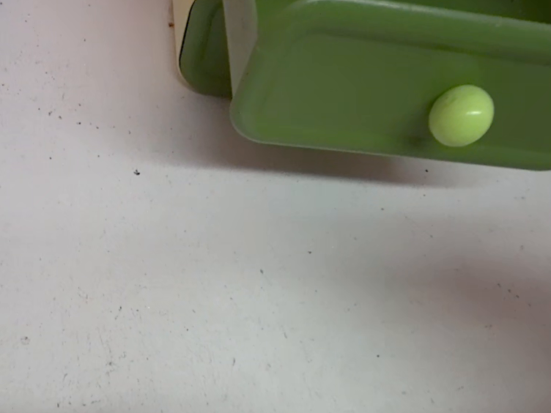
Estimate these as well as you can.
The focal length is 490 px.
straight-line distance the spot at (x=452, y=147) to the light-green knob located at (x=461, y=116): 3.3 cm
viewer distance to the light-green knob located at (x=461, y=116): 25.0 cm
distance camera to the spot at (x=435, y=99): 25.4 cm
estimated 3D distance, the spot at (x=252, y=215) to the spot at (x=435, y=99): 10.9 cm
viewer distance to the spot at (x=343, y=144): 26.3 cm
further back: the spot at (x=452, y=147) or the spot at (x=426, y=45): the spot at (x=452, y=147)
